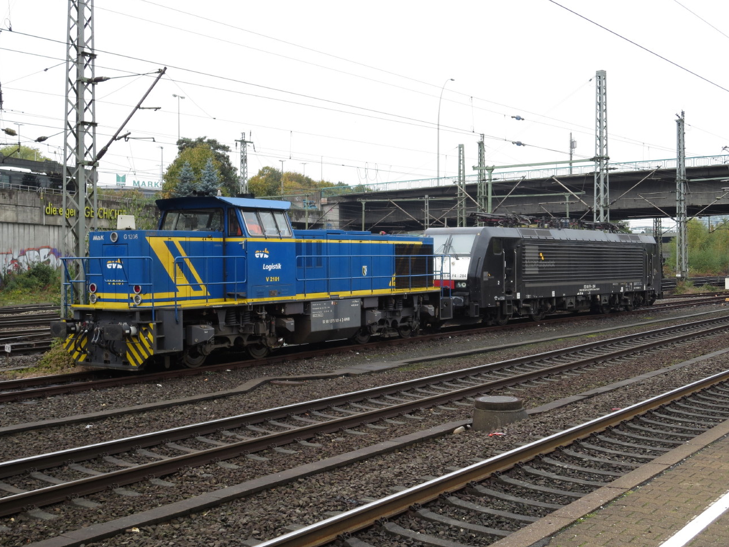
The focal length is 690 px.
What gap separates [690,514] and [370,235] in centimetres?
1287

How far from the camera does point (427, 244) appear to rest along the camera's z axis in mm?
19372

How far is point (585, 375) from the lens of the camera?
43.2 feet

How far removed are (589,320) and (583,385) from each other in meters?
13.1

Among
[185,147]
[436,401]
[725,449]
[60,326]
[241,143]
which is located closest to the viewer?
[725,449]

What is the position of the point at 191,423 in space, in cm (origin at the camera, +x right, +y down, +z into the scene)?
(-228, 197, 908)

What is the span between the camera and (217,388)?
455 inches

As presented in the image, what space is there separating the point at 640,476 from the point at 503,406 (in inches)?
103

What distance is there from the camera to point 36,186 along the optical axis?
127ft

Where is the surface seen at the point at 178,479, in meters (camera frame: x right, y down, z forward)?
(-1.85, 2.05, 6.86)

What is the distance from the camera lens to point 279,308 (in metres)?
14.8

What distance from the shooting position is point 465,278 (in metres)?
20.6

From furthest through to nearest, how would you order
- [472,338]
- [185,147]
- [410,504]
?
[185,147] → [472,338] → [410,504]

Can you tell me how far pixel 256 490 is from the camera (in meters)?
6.38

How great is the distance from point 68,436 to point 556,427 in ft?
19.8

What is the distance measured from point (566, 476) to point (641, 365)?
27.4ft

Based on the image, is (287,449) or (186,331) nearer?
(287,449)

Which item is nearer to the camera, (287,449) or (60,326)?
(287,449)

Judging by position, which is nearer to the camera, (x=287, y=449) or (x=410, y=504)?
(x=410, y=504)

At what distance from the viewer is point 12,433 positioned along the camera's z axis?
845cm

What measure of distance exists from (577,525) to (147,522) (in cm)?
336

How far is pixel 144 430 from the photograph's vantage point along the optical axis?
28.4 ft

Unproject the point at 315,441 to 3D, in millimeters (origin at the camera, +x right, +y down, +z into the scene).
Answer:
(-593, 2038, 8374)
